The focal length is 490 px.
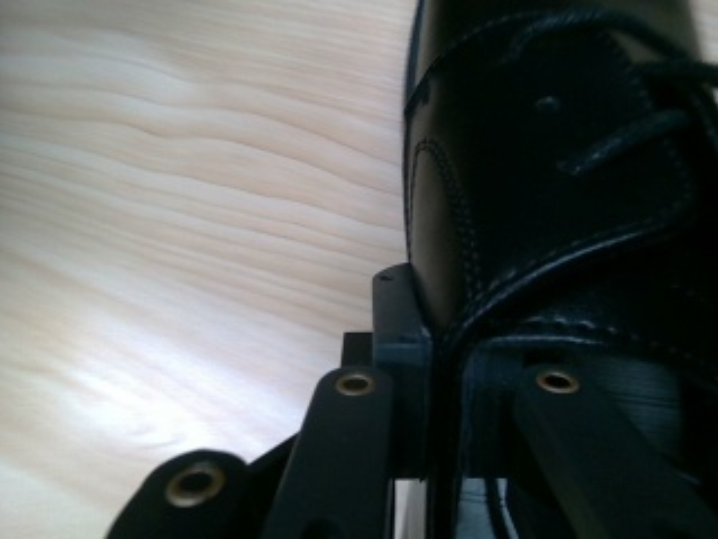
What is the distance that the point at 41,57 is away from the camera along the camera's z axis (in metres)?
0.232

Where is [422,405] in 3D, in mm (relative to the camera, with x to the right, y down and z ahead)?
(10, 22, 79)

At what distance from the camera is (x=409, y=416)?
0.257 feet

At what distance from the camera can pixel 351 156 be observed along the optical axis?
19.2cm

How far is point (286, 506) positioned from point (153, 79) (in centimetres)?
21.4

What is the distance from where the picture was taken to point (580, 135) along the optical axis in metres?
0.082

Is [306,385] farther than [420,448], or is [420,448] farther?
[306,385]

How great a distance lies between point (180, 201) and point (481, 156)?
0.498 feet

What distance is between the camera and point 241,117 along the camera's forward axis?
0.674 ft

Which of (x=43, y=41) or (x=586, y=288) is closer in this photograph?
(x=586, y=288)

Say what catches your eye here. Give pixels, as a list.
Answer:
- black lace-up leather shoe (584, 203)

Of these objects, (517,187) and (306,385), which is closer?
(517,187)

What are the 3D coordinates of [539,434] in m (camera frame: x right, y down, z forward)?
(0.023, 0.021, 0.062)

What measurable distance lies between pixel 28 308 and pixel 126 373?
5.5 cm

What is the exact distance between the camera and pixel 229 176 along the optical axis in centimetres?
20.2

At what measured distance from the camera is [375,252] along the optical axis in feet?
0.604

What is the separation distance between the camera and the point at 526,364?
74 millimetres
